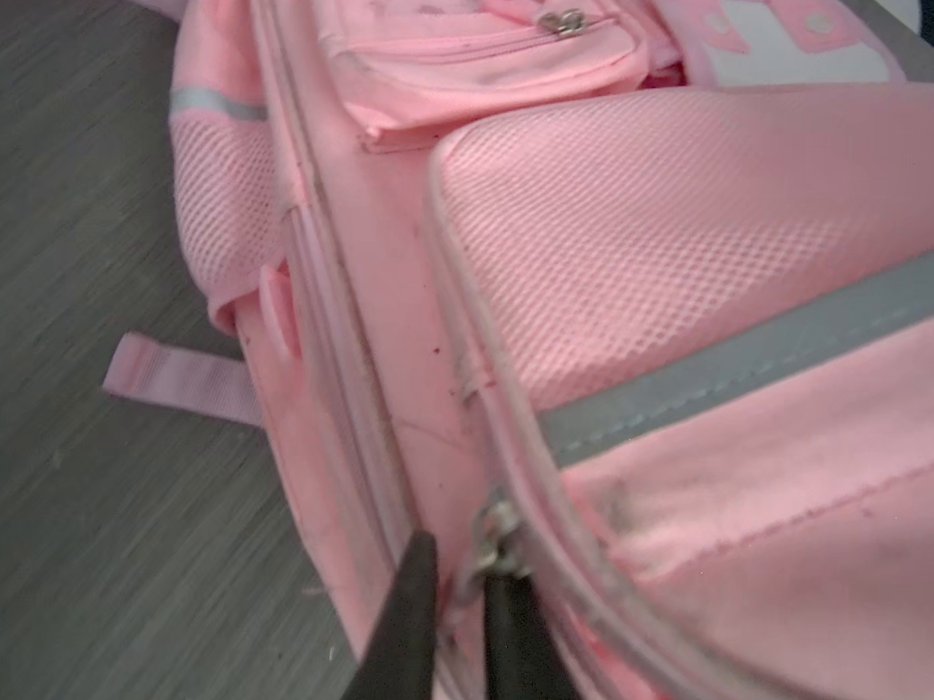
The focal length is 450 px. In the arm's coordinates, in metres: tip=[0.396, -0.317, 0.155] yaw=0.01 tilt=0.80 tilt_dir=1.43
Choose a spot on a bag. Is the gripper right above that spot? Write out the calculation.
Bag: at (653, 312)
Where the gripper would land: (450, 566)
Offset right in the image ~ 0.037 m
Offset up in the image ~ 0.047 m
Image right, in the arm's axes = (cos(yaw), sin(yaw)) = (cos(0.01), sin(0.01)) = (1.000, 0.010)
Image up, in the arm's axes = (-sin(yaw), cos(yaw)) = (-0.010, 1.000)
Move = offset right * image right + offset up * image up = 0.037 * (1.000, 0.010) + 0.047 * (-0.010, 1.000) = (0.037, 0.047) m
Target = tip + move = (0.396, -0.317) + (0.037, 0.047) = (0.433, -0.270) m
Length of the move = sqrt(0.037**2 + 0.047**2) = 0.060 m
Lined up (within 0.02 m)? 0.060 >= 0.02, so no
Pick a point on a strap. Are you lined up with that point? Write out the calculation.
Strap: at (156, 373)
Where the gripper would land: (450, 566)
Offset right in the image ~ -0.121 m
Offset up in the image ~ 0.058 m
Image right, in the arm's axes = (cos(yaw), sin(yaw)) = (cos(0.01), sin(0.01)) = (1.000, 0.010)
Image up, in the arm's axes = (-sin(yaw), cos(yaw)) = (-0.010, 1.000)
Move = offset right * image right + offset up * image up = -0.121 * (1.000, 0.010) + 0.058 * (-0.010, 1.000) = (-0.122, 0.057) m
Target = tip + move = (0.396, -0.317) + (-0.122, 0.057) = (0.274, -0.260) m
Length of the move = sqrt((-0.122)**2 + 0.057**2) = 0.135 m
Lined up (within 0.02 m)? 0.135 >= 0.02, so no
